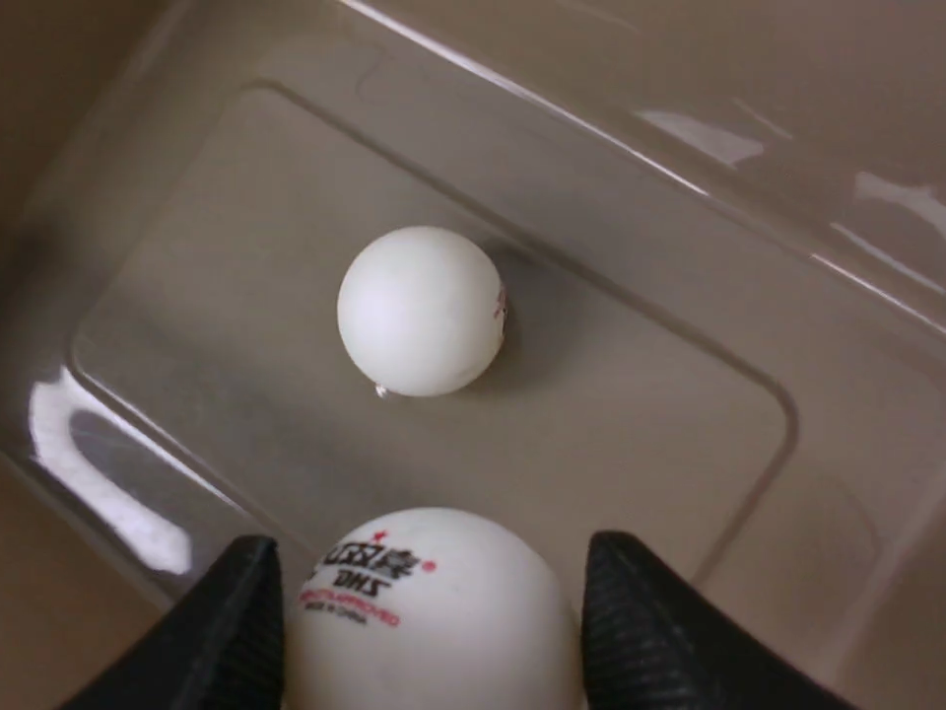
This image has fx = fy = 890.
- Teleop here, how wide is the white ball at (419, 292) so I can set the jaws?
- Around 4.0 cm, I'd say.
